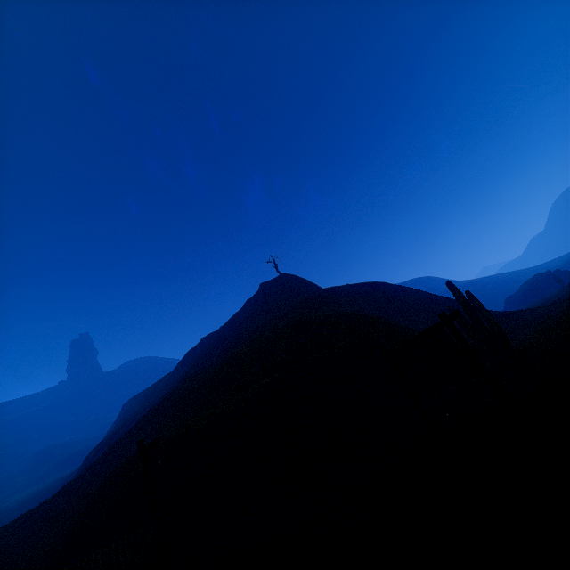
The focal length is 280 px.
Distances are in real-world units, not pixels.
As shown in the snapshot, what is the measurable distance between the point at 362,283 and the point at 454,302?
1000 cm

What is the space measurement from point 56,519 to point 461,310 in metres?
36.5

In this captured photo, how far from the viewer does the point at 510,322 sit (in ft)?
77.4

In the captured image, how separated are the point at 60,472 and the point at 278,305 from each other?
82.4 m

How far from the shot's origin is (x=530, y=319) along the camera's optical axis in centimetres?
2206

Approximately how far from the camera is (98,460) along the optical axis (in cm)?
2442

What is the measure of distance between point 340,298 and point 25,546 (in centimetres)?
2856

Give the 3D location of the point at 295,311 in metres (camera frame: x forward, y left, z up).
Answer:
(26.36, -0.95, -2.43)

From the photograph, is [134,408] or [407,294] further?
[134,408]

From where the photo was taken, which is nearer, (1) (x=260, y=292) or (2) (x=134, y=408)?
(1) (x=260, y=292)

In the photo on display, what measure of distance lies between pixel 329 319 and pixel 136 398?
211 feet

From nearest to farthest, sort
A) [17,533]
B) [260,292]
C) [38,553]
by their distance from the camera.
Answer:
[38,553], [17,533], [260,292]

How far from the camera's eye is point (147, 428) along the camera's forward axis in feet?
75.3

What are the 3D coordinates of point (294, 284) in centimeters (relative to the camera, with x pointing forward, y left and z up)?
(4016, -132, 6)

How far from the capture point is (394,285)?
34.8 metres

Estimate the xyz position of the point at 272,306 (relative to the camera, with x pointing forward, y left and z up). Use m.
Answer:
(36.69, 1.55, -2.81)

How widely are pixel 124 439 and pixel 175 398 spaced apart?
24.2 ft

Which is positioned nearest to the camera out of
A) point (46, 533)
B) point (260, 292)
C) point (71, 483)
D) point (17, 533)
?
point (46, 533)

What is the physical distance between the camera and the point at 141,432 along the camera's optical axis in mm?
23359

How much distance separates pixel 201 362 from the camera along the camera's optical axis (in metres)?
35.5

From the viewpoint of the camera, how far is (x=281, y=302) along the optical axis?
36969 mm

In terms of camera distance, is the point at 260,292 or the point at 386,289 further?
the point at 260,292

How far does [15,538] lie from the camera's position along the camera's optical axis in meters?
18.5
